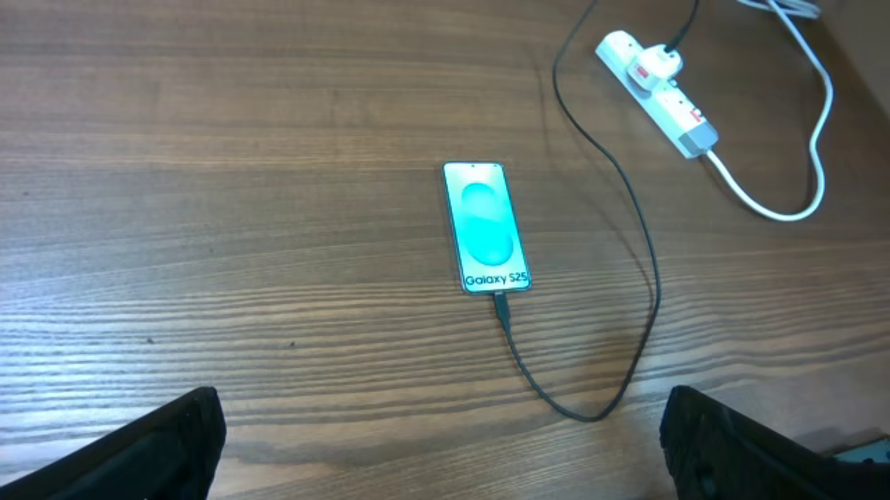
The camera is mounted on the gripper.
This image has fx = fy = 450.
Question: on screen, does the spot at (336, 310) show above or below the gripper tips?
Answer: above

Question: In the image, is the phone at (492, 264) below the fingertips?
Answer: no

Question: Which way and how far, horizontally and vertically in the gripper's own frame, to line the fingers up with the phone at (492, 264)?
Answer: right: 46 mm / down: 133 mm

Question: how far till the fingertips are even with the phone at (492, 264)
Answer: about 317 mm

